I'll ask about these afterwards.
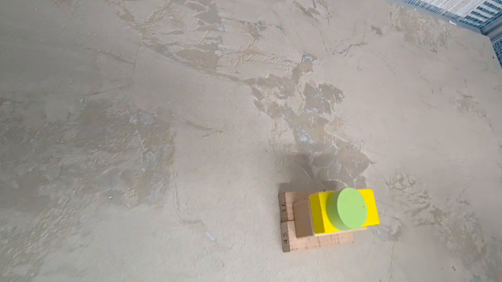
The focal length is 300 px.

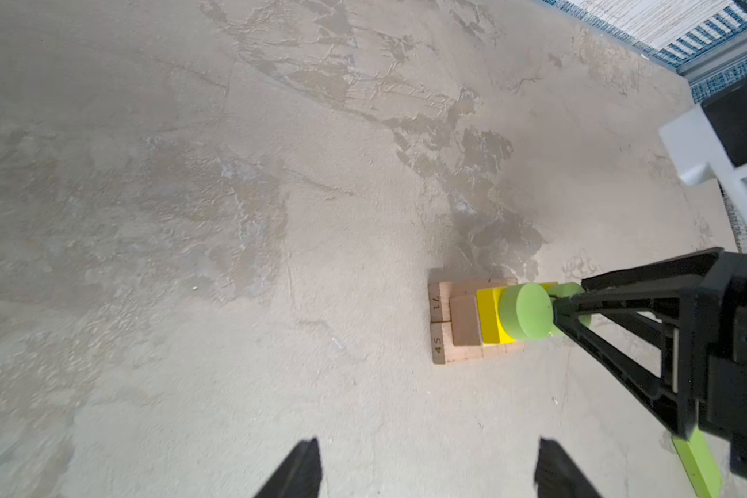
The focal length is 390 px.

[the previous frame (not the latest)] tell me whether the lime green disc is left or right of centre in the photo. right
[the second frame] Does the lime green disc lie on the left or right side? right
